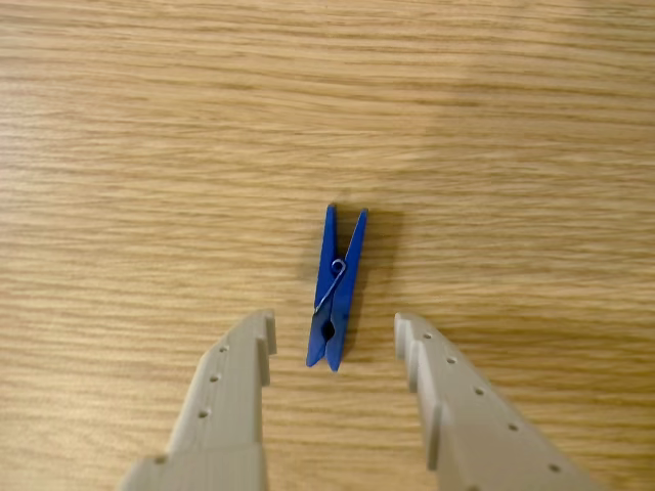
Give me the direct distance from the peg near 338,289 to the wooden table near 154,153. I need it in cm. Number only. 6.5
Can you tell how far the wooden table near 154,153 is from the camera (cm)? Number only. 12.6
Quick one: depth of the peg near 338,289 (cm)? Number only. 12.5
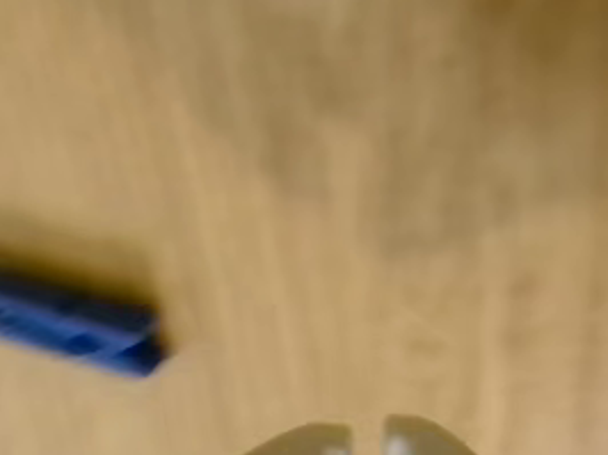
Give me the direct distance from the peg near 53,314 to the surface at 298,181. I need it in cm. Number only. 4.9
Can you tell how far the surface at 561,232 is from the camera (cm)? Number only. 13.5
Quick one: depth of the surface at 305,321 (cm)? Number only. 15.8
